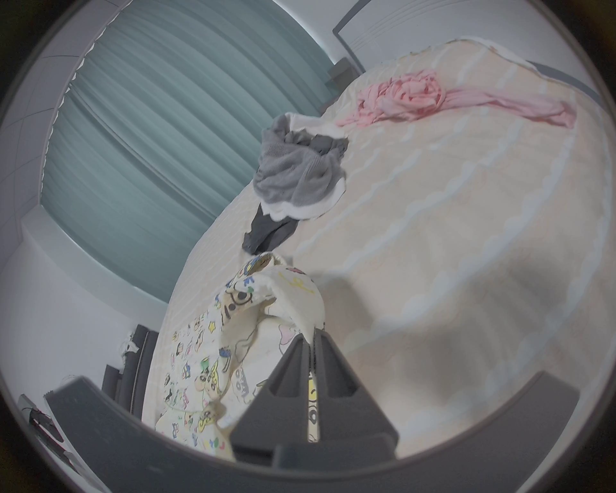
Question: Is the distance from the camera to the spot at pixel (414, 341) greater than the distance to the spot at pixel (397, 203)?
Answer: No.

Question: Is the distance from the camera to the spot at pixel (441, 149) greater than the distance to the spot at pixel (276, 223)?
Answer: No.

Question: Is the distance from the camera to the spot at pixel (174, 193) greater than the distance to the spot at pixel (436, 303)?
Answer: Yes.

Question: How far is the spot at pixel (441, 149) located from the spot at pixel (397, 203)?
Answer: 11.1 cm.

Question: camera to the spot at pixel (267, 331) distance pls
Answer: 18.1 cm.

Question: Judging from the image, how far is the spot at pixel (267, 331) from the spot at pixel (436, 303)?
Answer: 17.4 cm.

